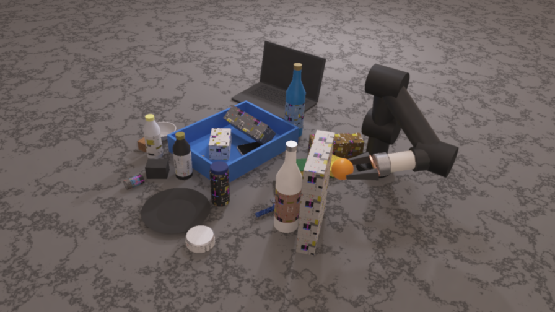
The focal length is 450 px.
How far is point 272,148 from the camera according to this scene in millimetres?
1652

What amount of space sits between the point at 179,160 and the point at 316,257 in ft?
1.865

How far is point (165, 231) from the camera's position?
1.326 m

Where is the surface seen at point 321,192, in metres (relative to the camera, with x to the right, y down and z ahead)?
(0.113, 0.094, 1.151)

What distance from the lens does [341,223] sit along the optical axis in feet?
4.610

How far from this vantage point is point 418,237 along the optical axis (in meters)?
1.367

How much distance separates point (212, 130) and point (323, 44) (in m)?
1.238

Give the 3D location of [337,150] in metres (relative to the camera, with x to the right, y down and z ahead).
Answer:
(0.226, -0.022, 1.664)

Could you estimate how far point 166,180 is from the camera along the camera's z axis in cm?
154.6

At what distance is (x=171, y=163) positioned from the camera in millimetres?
1630

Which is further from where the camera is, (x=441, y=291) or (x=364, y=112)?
(x=364, y=112)

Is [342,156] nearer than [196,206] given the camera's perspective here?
No

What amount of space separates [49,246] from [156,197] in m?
0.335

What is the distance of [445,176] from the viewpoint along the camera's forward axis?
4.409 ft

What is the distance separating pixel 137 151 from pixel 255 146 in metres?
0.447

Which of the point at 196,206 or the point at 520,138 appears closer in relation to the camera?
the point at 196,206

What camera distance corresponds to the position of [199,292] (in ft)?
3.834

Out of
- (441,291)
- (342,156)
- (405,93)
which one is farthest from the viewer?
(342,156)

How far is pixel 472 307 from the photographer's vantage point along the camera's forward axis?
1.164 m

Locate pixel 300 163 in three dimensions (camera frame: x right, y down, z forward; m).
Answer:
(0.084, 0.028, 1.613)

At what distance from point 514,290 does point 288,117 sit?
960mm

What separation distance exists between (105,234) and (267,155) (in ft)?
2.047

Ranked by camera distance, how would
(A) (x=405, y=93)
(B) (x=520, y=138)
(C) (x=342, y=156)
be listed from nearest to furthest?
1. (A) (x=405, y=93)
2. (C) (x=342, y=156)
3. (B) (x=520, y=138)
